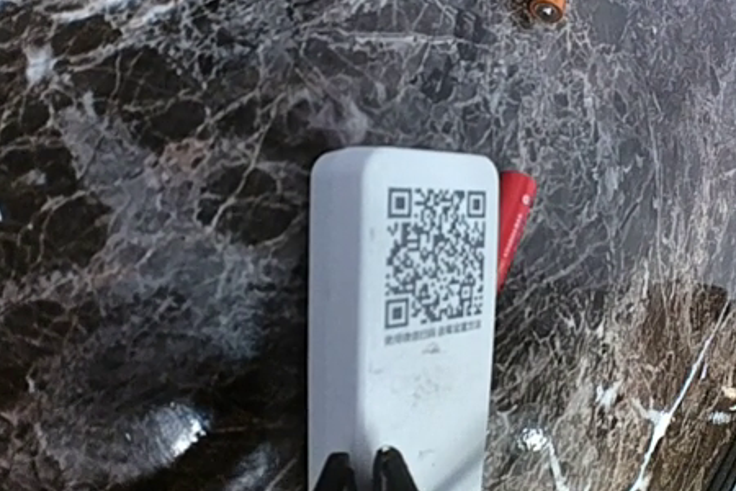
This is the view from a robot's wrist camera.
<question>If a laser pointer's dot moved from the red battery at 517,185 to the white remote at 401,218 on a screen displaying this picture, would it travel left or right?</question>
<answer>left</answer>
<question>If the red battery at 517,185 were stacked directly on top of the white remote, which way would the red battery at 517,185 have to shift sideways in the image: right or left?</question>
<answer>left</answer>
